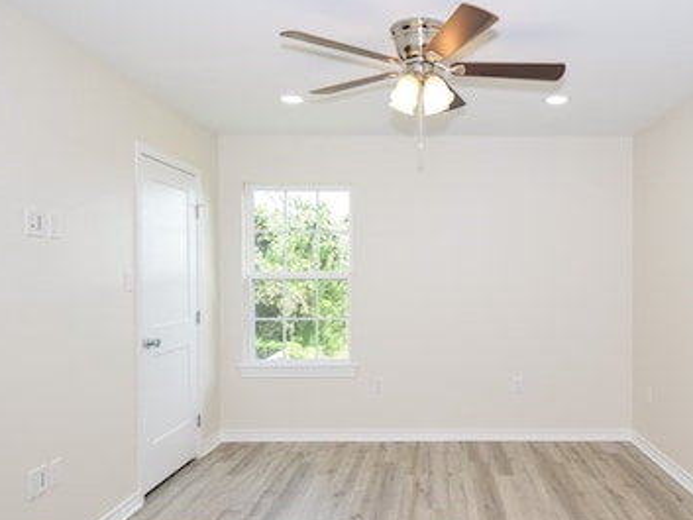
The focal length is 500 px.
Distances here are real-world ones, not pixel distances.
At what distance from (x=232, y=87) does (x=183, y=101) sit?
47 cm

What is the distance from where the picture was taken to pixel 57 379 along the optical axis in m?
2.57

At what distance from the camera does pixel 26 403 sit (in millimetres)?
2384

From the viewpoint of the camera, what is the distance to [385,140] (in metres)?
4.21

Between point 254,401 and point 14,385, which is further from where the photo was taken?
point 254,401

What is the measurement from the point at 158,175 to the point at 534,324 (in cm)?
299

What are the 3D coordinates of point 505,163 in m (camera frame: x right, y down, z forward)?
(1.35, -0.80, 4.06)

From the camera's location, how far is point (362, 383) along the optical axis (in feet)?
13.7

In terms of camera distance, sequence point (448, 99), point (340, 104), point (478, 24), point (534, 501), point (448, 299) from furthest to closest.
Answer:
point (448, 299) > point (340, 104) > point (534, 501) > point (448, 99) > point (478, 24)

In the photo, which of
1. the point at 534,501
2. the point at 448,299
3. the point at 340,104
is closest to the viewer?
the point at 534,501

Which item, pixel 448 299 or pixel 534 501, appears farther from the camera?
pixel 448 299

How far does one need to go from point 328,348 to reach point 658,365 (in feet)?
8.58

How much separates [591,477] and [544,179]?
7.66 ft

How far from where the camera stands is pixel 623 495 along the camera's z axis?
110 inches

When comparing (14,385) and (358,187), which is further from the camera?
(358,187)

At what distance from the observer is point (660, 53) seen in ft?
7.84

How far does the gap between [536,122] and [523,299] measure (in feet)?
4.61

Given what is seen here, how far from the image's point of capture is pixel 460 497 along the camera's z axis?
9.66 ft

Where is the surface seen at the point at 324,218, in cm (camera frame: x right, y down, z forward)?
(-14, -34, 436)

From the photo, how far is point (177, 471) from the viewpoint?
367 centimetres

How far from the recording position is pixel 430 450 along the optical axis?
12.6 ft

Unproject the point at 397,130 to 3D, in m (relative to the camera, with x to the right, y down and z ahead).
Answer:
(0.44, -1.03, 4.04)

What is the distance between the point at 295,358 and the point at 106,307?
1752 mm
